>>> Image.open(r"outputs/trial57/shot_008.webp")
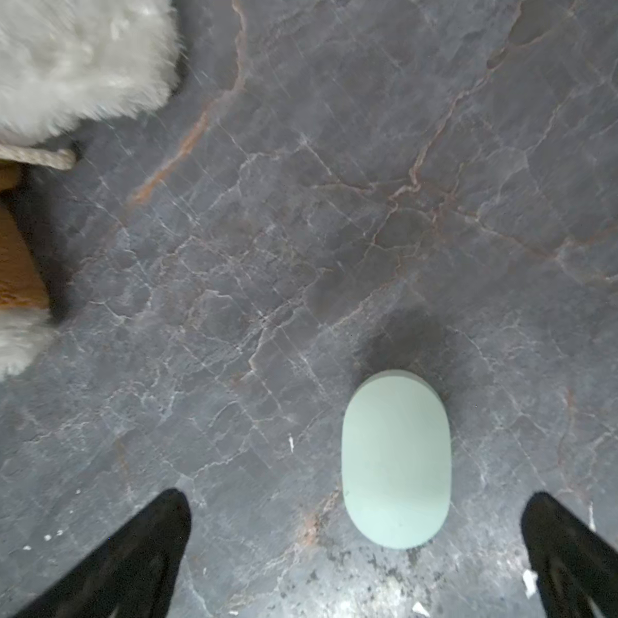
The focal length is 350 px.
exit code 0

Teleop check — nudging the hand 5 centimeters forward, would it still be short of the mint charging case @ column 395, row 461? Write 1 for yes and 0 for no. 0
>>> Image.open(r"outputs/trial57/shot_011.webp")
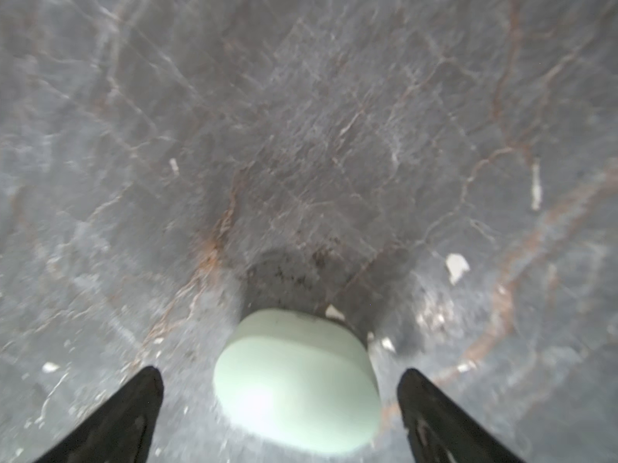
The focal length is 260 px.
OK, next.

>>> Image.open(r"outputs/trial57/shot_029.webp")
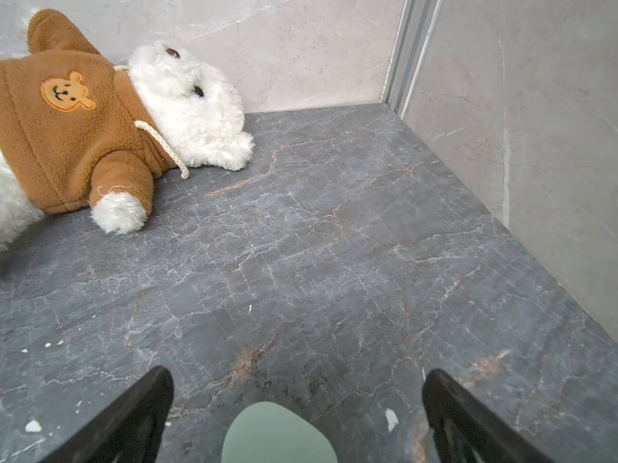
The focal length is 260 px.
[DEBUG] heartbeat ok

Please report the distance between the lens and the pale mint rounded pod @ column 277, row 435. 13.0 centimeters
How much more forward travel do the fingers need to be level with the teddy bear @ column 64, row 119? 16.5 centimeters
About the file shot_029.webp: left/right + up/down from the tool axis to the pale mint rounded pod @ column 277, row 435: 1.0 centimeters left, then 5.7 centimeters down
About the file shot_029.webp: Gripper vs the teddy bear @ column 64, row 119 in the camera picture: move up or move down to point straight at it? up
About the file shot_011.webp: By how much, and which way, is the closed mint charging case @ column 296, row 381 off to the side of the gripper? 0.6 centimeters right
